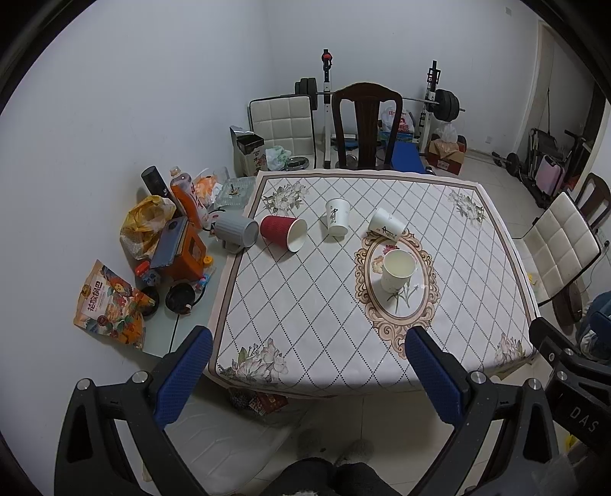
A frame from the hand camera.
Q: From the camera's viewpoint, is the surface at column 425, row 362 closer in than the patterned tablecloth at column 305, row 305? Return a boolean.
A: True
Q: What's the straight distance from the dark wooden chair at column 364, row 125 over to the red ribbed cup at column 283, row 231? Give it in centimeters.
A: Approx. 102.1 cm
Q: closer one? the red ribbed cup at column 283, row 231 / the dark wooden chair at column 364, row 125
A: The red ribbed cup
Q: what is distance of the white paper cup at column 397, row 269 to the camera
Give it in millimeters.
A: Approx. 462 mm
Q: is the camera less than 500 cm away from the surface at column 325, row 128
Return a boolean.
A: True
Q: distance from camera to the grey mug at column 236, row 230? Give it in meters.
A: Approx. 0.583 m
